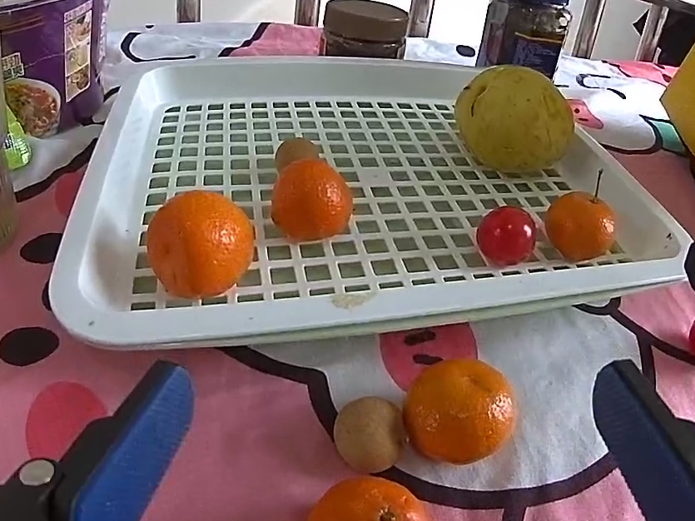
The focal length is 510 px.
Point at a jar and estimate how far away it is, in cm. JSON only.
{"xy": [359, 28], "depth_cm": 37.7}
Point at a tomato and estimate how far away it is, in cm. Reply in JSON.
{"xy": [508, 235], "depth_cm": 23.8}
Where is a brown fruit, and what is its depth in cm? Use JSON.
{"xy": [369, 426], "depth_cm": 16.0}
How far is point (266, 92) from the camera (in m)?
0.36
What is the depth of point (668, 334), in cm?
24.5
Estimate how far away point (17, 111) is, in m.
0.27
